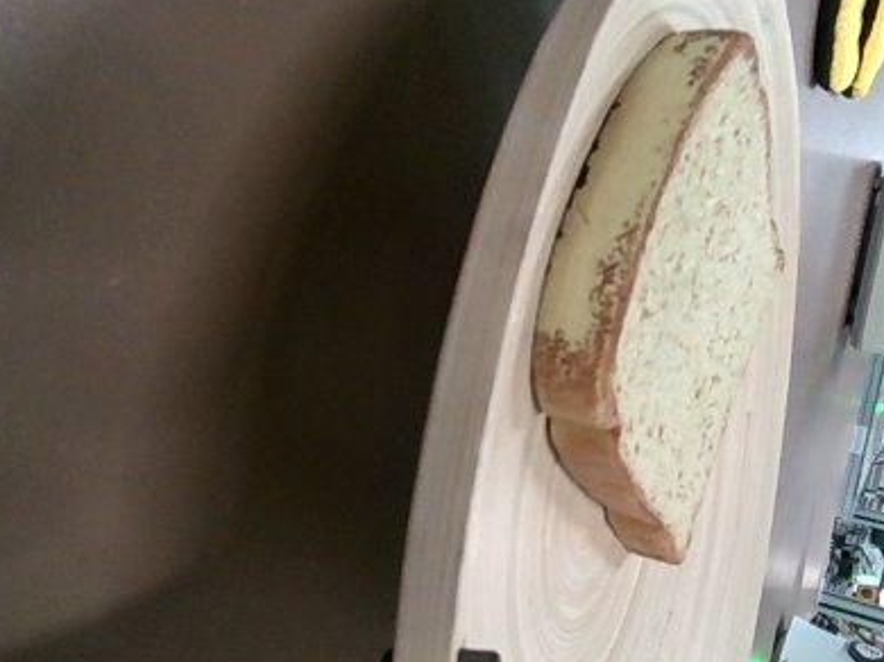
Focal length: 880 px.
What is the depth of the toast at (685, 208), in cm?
19.8
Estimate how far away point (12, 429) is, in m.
0.124
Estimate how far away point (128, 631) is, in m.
0.150
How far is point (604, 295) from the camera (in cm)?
16.9
